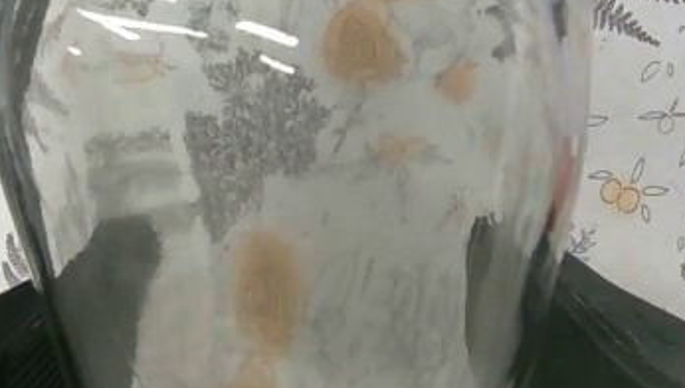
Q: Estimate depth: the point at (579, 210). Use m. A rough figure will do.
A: 0.32m.
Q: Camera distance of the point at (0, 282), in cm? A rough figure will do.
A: 28cm.
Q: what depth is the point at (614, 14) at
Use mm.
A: 311mm.
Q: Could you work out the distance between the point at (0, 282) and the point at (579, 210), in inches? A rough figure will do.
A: 8in.
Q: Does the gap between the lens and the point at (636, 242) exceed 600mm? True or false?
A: False.
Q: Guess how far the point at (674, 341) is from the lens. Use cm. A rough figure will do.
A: 9cm.
